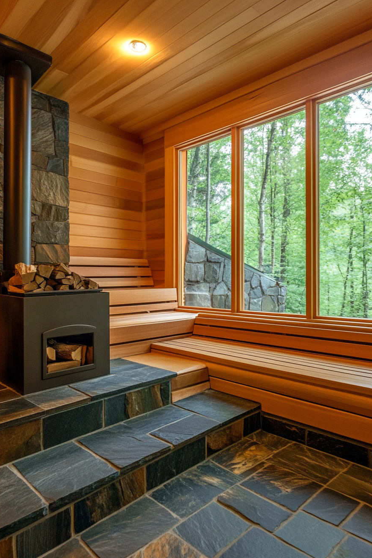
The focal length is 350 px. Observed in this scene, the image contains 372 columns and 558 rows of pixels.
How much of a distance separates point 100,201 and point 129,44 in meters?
1.69

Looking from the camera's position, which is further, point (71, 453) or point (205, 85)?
point (205, 85)

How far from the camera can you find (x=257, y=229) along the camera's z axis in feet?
10.8

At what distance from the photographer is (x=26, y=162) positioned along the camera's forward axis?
2571 millimetres

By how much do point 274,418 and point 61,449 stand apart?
1.34 metres

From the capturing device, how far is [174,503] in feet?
5.34

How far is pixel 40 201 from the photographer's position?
320 centimetres

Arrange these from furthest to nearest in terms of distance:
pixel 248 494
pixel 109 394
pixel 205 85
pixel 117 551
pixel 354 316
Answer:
pixel 205 85 → pixel 354 316 → pixel 109 394 → pixel 248 494 → pixel 117 551

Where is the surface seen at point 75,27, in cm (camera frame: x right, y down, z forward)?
(-77, -175, 243)

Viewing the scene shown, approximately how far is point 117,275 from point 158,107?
185 centimetres

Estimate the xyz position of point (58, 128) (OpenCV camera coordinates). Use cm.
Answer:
(-124, -146, 336)

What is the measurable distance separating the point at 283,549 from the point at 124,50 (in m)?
3.24

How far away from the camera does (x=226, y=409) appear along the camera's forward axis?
2.28 m

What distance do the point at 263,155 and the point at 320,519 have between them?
279 cm

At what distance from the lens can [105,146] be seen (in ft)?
13.2

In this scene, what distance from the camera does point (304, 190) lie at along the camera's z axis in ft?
9.60

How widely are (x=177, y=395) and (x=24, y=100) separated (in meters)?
2.43

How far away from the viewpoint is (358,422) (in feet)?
6.41

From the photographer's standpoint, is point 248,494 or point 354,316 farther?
point 354,316

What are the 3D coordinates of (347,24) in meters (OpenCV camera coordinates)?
(1.12, -1.76, 2.41)

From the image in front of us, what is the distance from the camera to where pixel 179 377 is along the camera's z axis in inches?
96.8

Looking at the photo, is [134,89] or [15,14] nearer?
[15,14]

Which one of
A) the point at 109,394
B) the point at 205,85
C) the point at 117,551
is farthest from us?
the point at 205,85
